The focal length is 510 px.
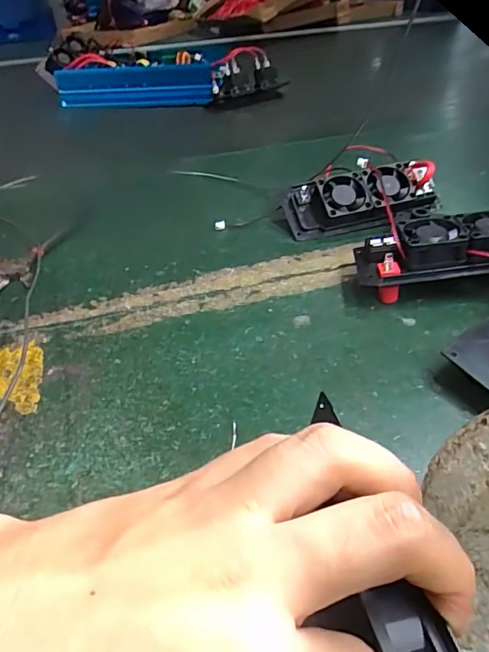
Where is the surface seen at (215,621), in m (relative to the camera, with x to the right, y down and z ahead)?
(-0.007, 0.072, 0.125)

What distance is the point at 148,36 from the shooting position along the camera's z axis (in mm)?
1313

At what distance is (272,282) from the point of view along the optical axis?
39.7 cm

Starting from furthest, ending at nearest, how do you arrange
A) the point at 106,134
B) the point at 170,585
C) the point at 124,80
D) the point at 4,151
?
the point at 4,151 > the point at 106,134 > the point at 124,80 > the point at 170,585

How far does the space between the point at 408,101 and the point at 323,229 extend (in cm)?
54.4

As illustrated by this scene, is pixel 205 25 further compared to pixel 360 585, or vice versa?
pixel 205 25

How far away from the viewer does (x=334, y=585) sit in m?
0.134

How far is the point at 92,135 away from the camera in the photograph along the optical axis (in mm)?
1036

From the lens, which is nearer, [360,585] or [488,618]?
[360,585]

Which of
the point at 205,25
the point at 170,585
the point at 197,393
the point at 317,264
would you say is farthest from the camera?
the point at 205,25

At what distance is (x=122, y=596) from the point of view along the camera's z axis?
128 millimetres

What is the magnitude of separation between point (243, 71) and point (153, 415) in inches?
27.87

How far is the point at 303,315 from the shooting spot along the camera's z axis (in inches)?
14.18

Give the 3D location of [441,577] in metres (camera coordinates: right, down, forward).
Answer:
(0.055, 0.070, 0.140)

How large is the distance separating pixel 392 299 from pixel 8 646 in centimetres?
31.1

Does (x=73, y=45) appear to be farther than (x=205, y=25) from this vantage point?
No

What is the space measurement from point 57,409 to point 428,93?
31.56 inches

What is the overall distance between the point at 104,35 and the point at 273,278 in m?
1.224

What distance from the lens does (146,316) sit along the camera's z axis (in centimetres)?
36.9

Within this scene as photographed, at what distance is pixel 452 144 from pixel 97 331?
577mm

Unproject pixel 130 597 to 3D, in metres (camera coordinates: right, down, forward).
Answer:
(-0.029, 0.068, 0.128)

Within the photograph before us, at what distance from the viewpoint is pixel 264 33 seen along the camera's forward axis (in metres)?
1.284

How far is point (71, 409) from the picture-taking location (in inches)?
11.91
